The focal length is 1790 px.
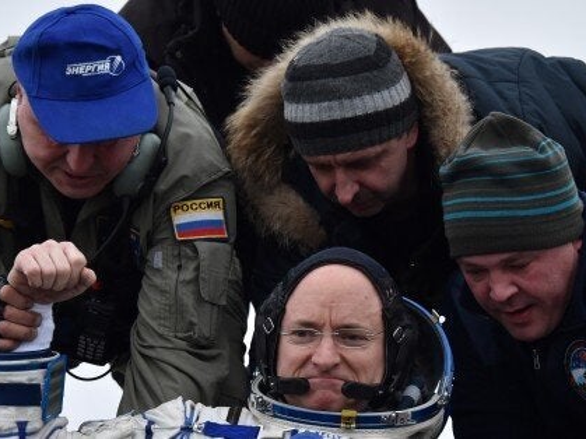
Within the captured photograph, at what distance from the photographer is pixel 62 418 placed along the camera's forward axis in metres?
4.31

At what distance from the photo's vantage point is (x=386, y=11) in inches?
218

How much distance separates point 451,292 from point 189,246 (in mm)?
702

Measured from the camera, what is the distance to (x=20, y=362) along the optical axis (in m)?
4.20

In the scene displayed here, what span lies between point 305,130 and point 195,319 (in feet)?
1.93

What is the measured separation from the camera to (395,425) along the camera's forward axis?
426 centimetres

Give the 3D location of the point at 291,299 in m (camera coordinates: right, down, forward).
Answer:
(0.00, 0.20, 4.40)

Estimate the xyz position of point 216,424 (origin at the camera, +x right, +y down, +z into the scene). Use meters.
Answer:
(-0.18, 0.49, 4.29)

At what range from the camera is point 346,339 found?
4.33 m

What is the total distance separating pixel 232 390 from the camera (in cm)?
493

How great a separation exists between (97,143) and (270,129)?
0.60 metres

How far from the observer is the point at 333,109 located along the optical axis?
459cm

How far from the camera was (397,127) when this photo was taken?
184 inches

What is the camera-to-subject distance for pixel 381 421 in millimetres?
4239

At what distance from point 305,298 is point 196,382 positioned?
525 millimetres

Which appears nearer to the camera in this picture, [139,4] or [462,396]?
[462,396]

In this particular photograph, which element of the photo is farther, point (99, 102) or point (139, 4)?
point (139, 4)

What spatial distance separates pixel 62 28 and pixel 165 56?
3.00 feet

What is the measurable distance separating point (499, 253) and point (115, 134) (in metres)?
1.00

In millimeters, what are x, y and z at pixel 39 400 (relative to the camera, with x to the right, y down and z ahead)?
(-596, 426, 4221)
